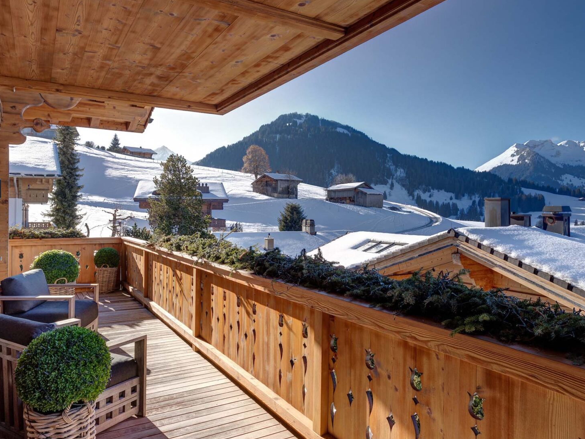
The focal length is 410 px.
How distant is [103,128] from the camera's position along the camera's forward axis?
4.65m

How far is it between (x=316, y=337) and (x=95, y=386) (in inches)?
49.6

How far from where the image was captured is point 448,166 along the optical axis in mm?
55711

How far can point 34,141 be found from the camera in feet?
49.7

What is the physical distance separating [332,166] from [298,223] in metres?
43.1

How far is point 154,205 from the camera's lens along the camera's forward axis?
12.7 metres

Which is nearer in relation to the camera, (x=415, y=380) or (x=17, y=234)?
(x=415, y=380)

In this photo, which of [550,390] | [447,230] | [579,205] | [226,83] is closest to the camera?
[550,390]

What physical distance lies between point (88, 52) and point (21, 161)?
11.2 metres

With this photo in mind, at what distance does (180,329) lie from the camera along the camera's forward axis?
4714mm

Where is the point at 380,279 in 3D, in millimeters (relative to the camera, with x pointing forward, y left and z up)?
(2146, -455, -309)

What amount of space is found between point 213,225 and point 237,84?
101 ft

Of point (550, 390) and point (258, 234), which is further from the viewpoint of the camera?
point (258, 234)

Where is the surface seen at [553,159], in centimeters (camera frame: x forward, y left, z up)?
(2138, -1334, 305)

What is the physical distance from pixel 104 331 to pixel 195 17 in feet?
13.5

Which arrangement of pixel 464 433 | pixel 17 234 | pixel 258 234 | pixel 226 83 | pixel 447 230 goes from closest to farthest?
pixel 464 433 → pixel 226 83 → pixel 447 230 → pixel 17 234 → pixel 258 234

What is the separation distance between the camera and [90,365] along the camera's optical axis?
211 centimetres

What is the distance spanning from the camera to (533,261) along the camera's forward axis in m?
5.10

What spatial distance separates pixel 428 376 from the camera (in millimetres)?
1800

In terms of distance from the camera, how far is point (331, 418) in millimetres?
2466

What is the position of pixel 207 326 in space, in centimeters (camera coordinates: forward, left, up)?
(413, 86, -109)

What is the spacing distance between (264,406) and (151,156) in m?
68.3

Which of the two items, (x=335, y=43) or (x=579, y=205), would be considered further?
(x=579, y=205)
